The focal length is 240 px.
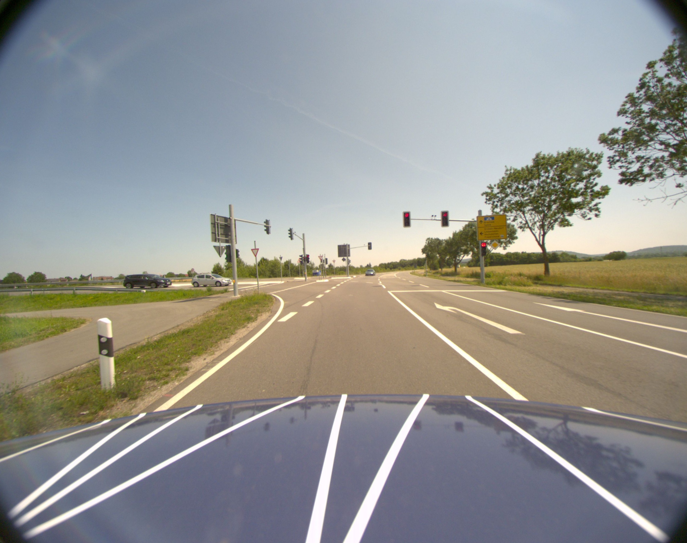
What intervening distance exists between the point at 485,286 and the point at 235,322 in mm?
18636

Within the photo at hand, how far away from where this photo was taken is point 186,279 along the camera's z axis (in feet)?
129

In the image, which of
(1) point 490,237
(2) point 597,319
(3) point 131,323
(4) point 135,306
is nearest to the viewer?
(2) point 597,319

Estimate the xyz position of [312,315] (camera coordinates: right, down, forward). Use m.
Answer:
(-1.19, 1.51, 8.81)

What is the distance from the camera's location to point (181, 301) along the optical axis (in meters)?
16.4

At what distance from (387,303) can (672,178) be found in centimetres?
1691

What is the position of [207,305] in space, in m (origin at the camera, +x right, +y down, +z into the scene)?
(-7.52, 1.73, 13.23)

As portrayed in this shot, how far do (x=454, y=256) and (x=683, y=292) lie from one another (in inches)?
1555

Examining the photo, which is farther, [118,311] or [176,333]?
[118,311]

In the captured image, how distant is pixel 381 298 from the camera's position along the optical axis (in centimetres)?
1320

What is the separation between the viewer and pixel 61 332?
8.53m

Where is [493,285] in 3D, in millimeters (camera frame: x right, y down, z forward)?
(11720, 904, 19007)

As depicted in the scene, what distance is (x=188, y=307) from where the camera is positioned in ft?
43.5

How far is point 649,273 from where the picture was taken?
67.5ft

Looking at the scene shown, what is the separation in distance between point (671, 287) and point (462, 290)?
11.1 m

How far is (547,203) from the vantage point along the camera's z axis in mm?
21697

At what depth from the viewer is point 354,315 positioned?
845 cm

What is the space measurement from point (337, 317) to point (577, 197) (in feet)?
81.0

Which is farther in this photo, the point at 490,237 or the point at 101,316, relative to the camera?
the point at 490,237

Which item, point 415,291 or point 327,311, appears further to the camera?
point 415,291

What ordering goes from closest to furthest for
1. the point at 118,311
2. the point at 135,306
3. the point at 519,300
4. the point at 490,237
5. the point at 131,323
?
the point at 131,323 → the point at 519,300 → the point at 118,311 → the point at 135,306 → the point at 490,237

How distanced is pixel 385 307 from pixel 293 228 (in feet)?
62.8

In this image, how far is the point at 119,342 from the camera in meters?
6.89
